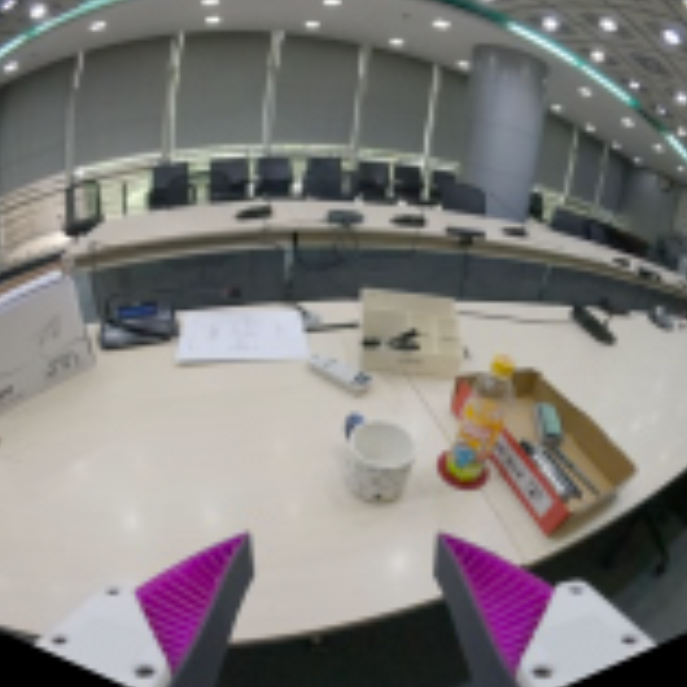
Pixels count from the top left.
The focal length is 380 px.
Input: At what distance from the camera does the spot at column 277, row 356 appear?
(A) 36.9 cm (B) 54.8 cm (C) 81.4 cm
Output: C
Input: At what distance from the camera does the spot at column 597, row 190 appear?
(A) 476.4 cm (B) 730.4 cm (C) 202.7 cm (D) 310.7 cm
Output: B
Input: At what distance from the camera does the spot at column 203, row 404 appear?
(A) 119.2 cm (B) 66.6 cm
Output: B
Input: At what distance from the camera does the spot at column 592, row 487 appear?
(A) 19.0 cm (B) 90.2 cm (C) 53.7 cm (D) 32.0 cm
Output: C
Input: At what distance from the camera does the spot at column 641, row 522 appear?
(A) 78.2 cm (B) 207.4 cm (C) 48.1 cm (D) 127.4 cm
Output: D
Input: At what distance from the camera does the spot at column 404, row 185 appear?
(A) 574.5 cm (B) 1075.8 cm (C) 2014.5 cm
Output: A
